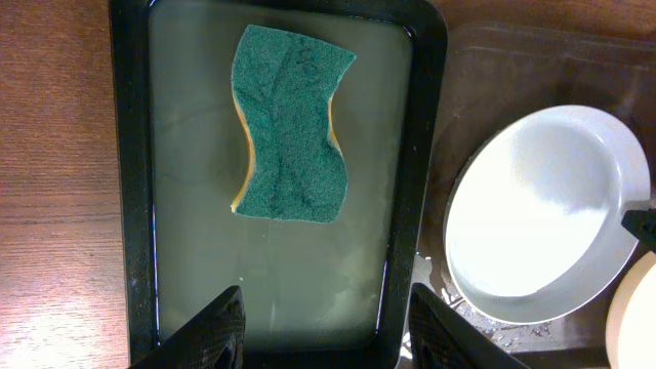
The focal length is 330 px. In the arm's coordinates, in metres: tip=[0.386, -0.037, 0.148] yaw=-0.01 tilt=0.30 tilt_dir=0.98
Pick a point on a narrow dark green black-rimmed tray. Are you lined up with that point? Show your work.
Narrow dark green black-rimmed tray: pixel (134, 206)
Going straight down, the gripper lands at: (294, 197)
Error right in the picture ≈ -0.099 m
Error up in the picture ≈ -0.003 m
Picture right, in the arm's axes = (cos(yaw), sin(yaw)) = (cos(-0.01), sin(-0.01)) = (1.000, -0.010)
Picture up, in the arm's axes = (-sin(yaw), cos(yaw)) = (0.010, 1.000)
Move = error right × picture right + error up × picture up = -0.099 × (1.000, -0.010) + (-0.003) × (0.010, 1.000) = (-0.099, -0.002) m
New position = tip + move = (0.386, -0.037) + (-0.099, -0.002) = (0.287, -0.039) m
Distance to move = √((-0.099)² + (-0.002)²) = 0.099 m
Lined up (within 0.02 m)? 0.099 ≥ 0.02, so no
